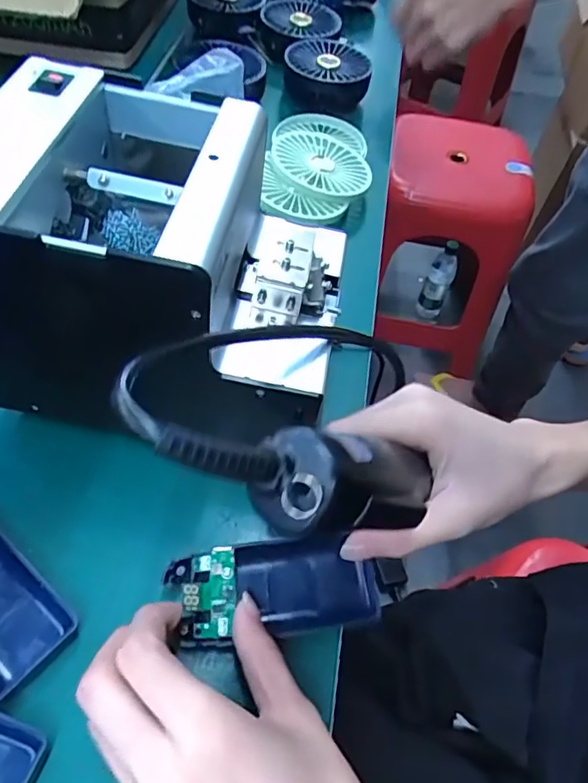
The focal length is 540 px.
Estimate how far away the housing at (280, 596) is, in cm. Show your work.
Edge pixels: (180, 603), (374, 571)
True span ≈ 9.7 cm
Span in pixels = √((374 − 180)² + (603 − 571)²) = 197 px
Depth = focal length × true span / span in pixels = 540 × 9.7 / 197 = 26.6 cm
